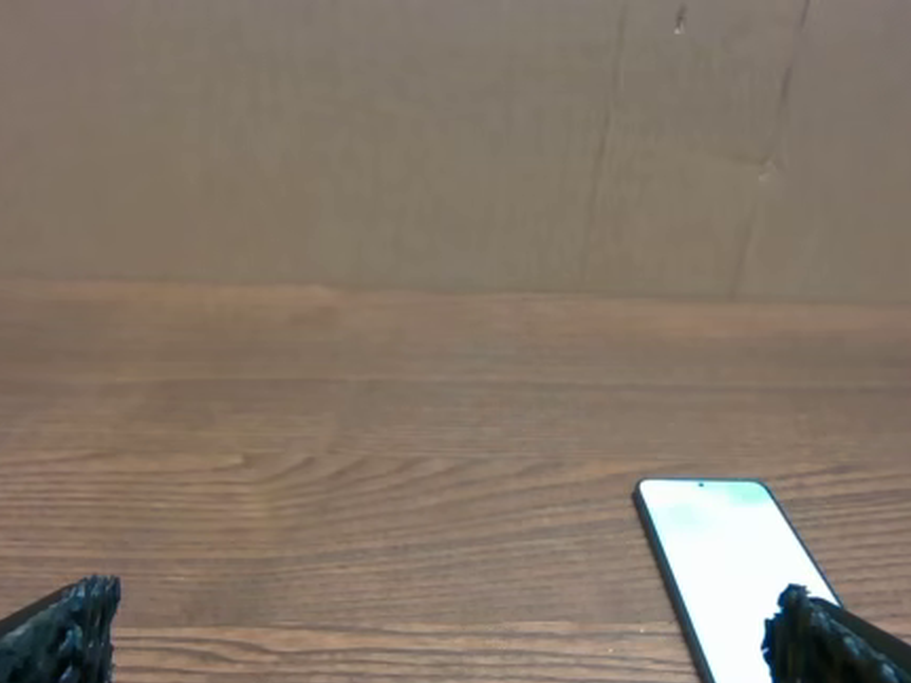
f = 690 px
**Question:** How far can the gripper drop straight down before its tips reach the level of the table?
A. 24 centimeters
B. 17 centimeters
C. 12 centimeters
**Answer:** B

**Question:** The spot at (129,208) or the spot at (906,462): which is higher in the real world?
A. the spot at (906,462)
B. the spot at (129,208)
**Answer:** B

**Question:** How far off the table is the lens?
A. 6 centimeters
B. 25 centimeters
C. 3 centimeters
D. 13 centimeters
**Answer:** B

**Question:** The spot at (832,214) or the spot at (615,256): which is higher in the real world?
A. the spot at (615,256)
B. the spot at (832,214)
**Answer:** B

